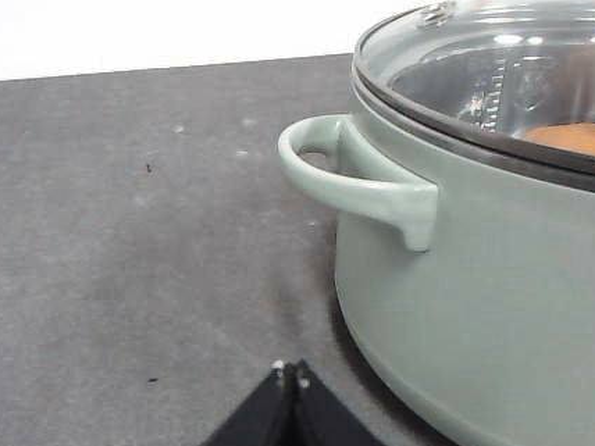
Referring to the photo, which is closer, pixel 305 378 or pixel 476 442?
pixel 305 378

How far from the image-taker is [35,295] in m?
0.359

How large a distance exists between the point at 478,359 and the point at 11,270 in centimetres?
29.0

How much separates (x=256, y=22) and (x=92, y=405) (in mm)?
577

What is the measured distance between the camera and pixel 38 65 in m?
0.734

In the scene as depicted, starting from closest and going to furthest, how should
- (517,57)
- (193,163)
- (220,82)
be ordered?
1. (517,57)
2. (193,163)
3. (220,82)

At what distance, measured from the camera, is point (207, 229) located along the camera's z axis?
0.420 m

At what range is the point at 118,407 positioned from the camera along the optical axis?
0.924 ft

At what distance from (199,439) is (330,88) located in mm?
474

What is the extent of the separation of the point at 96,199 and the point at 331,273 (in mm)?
196

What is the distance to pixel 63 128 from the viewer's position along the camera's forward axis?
1.937ft

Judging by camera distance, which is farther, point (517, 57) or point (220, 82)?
point (220, 82)

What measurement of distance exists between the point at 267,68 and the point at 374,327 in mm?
535

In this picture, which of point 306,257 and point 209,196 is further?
point 209,196

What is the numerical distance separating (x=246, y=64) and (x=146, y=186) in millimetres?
321

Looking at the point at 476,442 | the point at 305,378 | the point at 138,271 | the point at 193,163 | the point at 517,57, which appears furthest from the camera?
the point at 193,163

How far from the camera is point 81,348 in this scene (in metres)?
0.318

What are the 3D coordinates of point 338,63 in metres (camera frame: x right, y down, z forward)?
(0.048, -0.185, 0.746)

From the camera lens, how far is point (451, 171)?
198mm

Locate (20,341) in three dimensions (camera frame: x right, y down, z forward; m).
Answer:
(-0.143, 0.061, 0.323)

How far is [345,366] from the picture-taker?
11.92 inches

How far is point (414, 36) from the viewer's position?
0.300m

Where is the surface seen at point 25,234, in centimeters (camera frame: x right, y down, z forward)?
(-18.0, 0.8, 41.9)
